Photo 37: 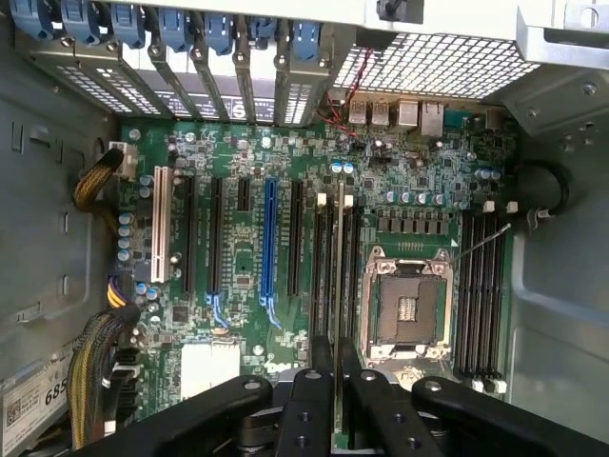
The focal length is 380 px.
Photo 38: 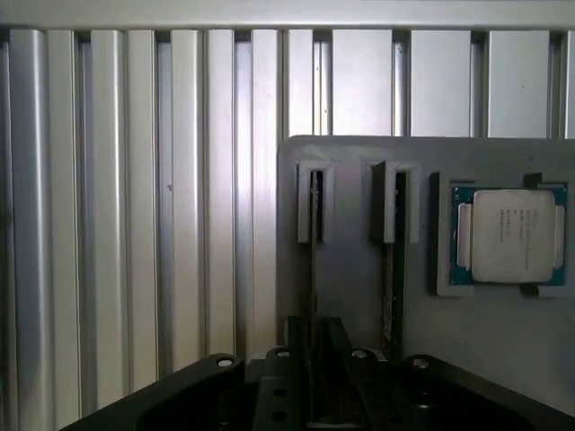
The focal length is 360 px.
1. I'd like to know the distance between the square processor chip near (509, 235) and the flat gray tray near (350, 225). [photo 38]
7.1 centimeters
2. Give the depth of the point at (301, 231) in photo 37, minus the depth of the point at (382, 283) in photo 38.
12.1 centimeters
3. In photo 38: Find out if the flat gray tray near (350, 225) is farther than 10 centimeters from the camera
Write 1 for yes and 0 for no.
1
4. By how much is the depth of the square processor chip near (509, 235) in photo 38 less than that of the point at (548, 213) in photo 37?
12.3 centimeters
